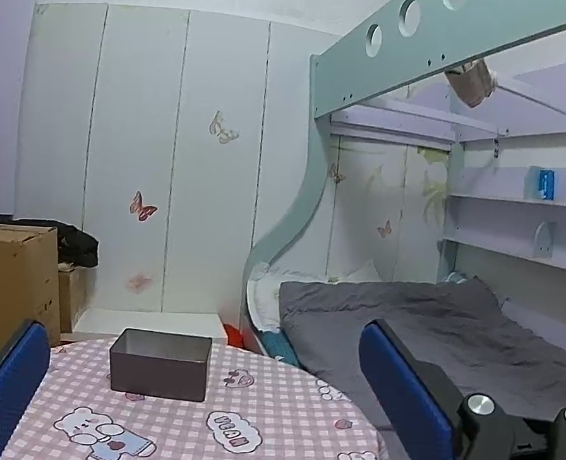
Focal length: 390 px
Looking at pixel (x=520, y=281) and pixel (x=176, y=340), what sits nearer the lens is pixel (x=176, y=340).
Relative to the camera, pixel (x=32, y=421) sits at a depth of thirty-seven centimetres.
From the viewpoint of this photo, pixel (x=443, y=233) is two hundred twelve centimetres away.
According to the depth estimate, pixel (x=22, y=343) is nine centimetres from the camera.
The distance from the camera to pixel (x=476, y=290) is one hundred seventy-five centimetres.
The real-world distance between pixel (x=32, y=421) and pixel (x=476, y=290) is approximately one hundred eighty-seven centimetres.
